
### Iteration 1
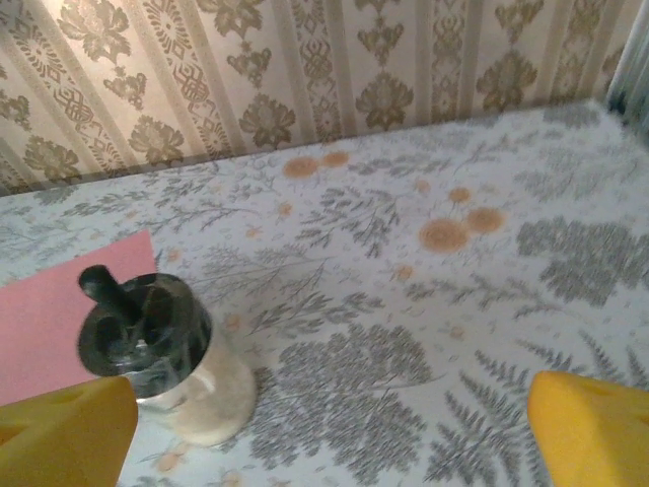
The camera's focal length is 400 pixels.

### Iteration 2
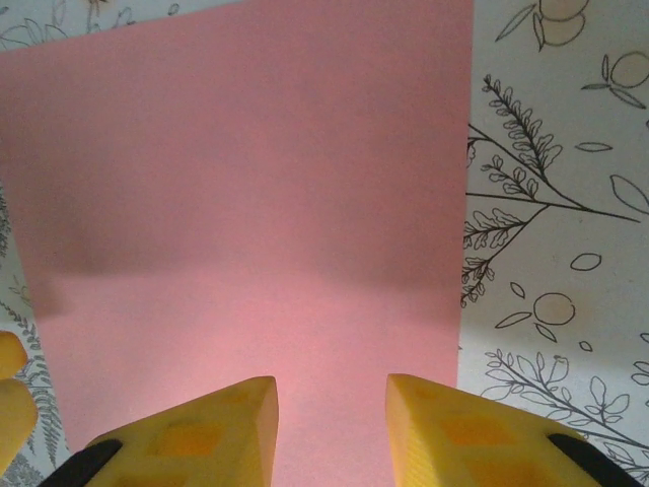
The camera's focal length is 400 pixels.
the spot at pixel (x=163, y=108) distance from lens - 13 cm
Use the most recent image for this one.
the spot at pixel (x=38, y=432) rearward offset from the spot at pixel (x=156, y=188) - 8 cm
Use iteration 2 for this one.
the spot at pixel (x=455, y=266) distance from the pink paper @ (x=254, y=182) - 6 cm
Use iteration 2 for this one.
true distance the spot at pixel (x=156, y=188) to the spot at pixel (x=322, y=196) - 6 cm
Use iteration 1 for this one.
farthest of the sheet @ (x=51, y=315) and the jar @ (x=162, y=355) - the sheet
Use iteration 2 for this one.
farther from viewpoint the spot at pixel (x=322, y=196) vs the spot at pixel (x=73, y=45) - the spot at pixel (x=73, y=45)
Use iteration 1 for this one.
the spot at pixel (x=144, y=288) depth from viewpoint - 21 cm
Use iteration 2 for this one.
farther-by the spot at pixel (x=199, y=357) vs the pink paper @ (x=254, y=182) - 3 cm
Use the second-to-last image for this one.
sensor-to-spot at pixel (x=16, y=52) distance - 40 cm
